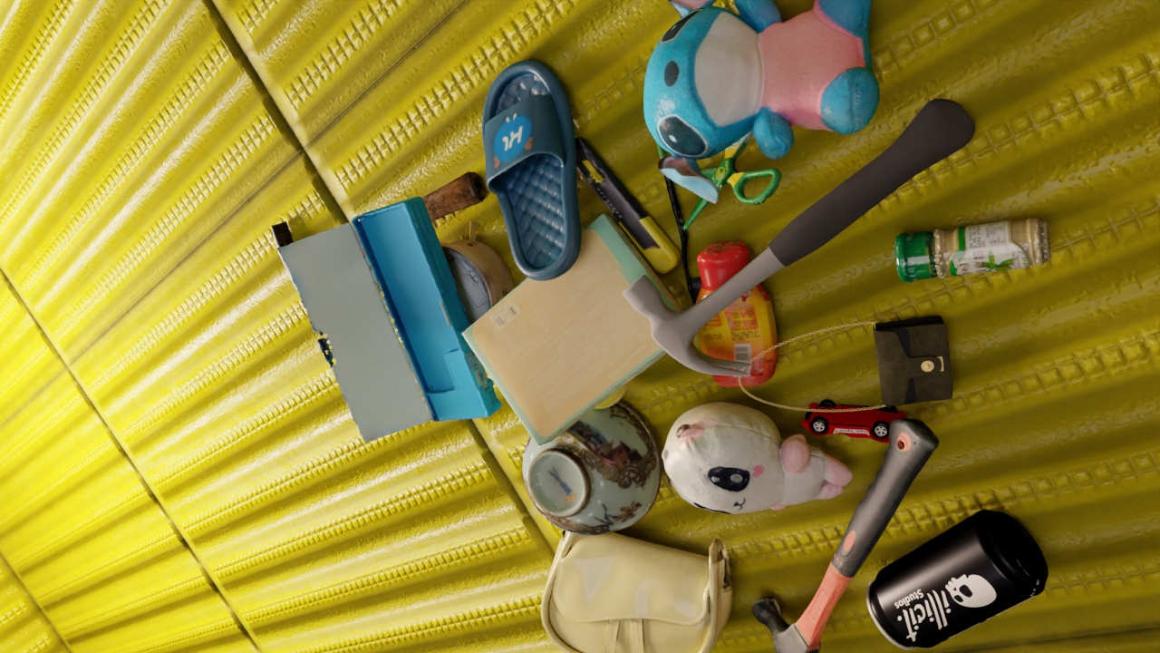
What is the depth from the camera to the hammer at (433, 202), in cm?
96.9
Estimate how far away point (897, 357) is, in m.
0.72
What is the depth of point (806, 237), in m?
0.68
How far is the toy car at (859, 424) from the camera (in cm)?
76.8
